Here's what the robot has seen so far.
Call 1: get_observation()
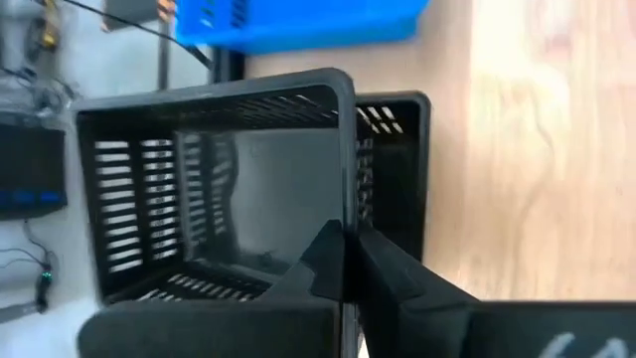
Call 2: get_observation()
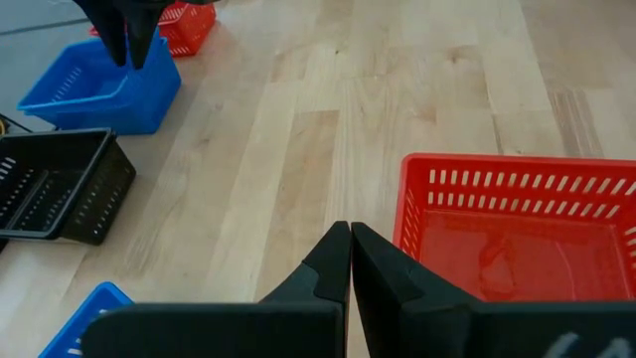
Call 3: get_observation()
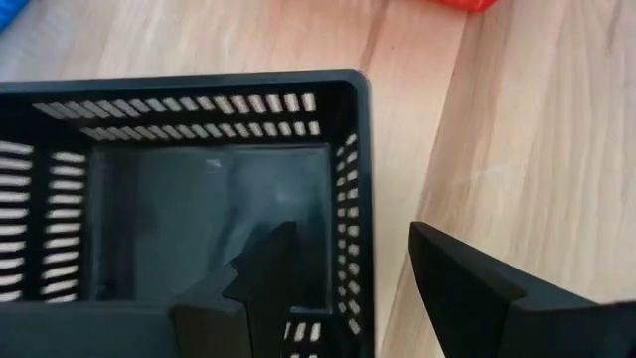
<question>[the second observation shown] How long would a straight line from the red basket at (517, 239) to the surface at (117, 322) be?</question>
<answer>It's about 25 centimetres.</answer>
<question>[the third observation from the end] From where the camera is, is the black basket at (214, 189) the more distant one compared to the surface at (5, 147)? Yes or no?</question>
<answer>no</answer>
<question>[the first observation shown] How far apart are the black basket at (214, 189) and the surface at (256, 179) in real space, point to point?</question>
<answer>The distance is about 3 centimetres.</answer>
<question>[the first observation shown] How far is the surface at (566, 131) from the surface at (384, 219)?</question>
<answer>That's roughly 10 centimetres.</answer>
